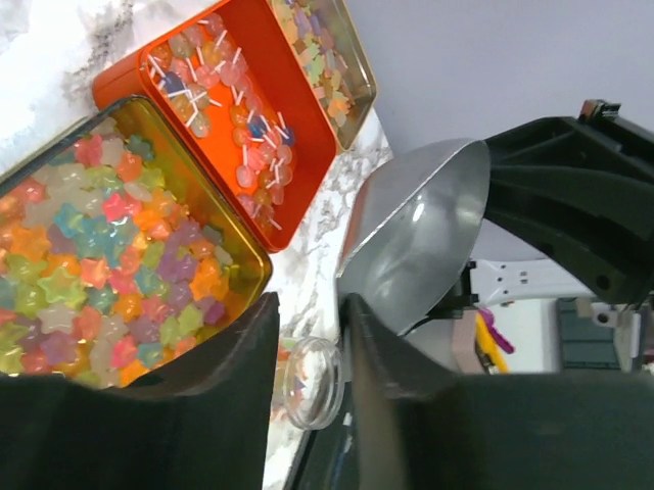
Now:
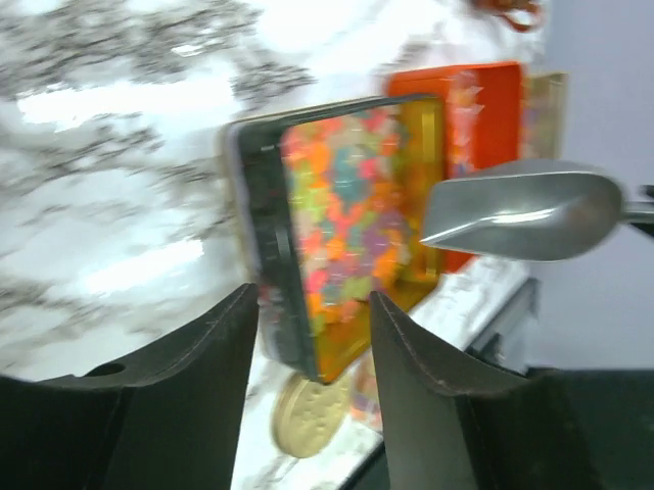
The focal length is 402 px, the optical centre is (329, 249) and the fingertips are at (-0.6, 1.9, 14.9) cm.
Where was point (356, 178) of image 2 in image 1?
[107, 225]
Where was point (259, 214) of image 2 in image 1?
out of view
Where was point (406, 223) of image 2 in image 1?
[206, 226]
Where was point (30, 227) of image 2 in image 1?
out of view
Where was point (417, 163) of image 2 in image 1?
[177, 163]
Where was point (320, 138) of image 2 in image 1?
[20, 217]
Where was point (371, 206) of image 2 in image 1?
[149, 239]
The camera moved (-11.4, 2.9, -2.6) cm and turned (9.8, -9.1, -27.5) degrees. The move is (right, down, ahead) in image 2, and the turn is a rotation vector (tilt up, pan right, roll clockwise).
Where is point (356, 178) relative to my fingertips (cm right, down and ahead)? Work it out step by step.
Match in image 1: (107, 225)
Lens distortion: small
With the camera's turn undone = (107, 225) rotated by (-9.8, 9.1, 27.5) degrees = (202, 213)
Disparity in x = 202 - 356 = -154 px
Pixels from centre = 202 - 329 = -127 px
Depth = (focal length · move right - pixels from centre · move ahead) / disparity = (402 · (-11.4) - (-127) · (-2.6)) / (-154) = (-4582.8 - 330.2) / (-154) = -4913 / (-154) = 31.9 cm
Right of the camera = (x - centre x) · depth / focal length = (356 - 329) · 31.9 / 402 = 2.1 cm
Down from the camera = (y - centre y) · depth / focal length = (178 - 249) · 31.9 / 402 = -5.6 cm
From the fingertips = (right, down, depth) - fingertips = (2.1, -5.6, 31.9) - (-0.6, 1.9, 14.9) = (2.7, -7.5, 17.0) cm
Between the fingers? no
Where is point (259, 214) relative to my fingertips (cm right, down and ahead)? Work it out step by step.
Match in image 1: out of view, so can't triangulate
Estimated depth ≈ 23.2 cm
Right of the camera = (x - centre x) · depth / focal length = (259 - 329) · 23.2 / 402 = -4.0 cm
Down from the camera = (y - centre y) · depth / focal length = (214 - 249) · 23.2 / 402 = -2.0 cm
From the fingertips = (right, down, depth) - fingertips = (-4.0, -2.0, 23.2) - (-0.6, 1.9, 14.9) = (-3.4, -3.9, 8.3) cm
Between the fingers? no
